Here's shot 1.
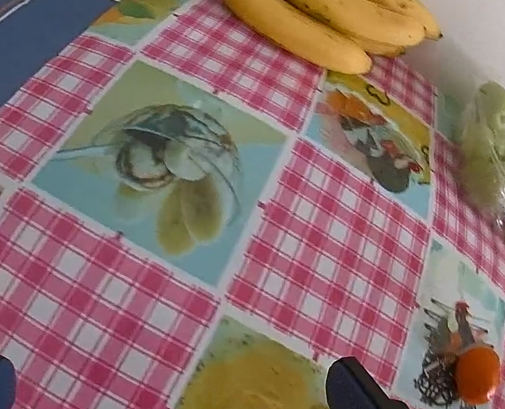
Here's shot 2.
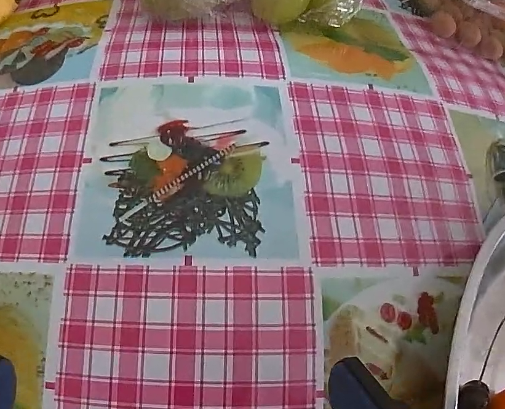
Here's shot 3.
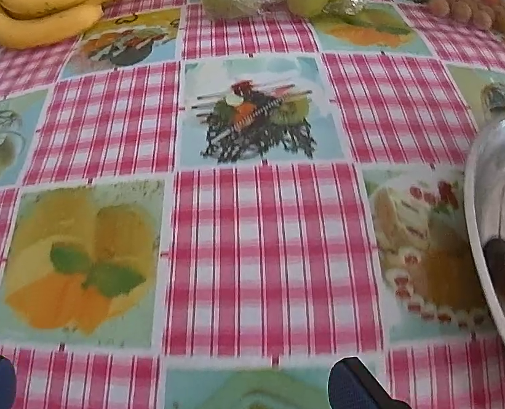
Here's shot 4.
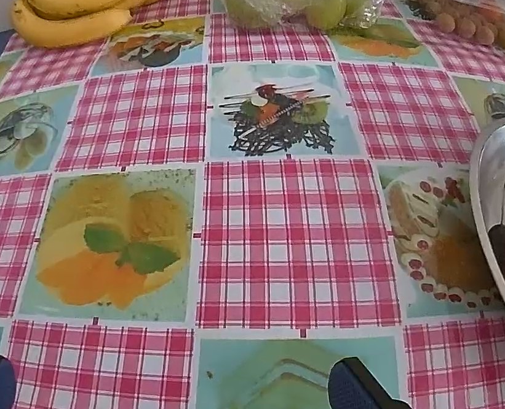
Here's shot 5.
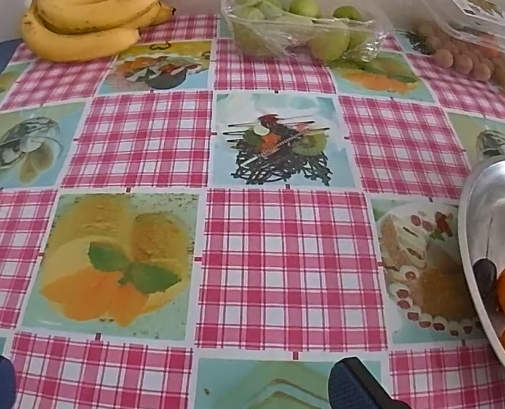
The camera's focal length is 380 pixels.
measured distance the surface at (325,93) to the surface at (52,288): 11.8 inches
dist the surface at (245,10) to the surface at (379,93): 6.9 inches
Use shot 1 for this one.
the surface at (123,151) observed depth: 8.0 inches
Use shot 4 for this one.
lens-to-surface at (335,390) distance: 4.0 inches
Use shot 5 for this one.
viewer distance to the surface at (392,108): 14.1 inches
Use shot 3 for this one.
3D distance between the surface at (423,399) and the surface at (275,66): 10.5 inches
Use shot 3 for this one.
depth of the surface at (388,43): 12.8 inches
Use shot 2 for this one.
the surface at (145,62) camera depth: 9.2 inches
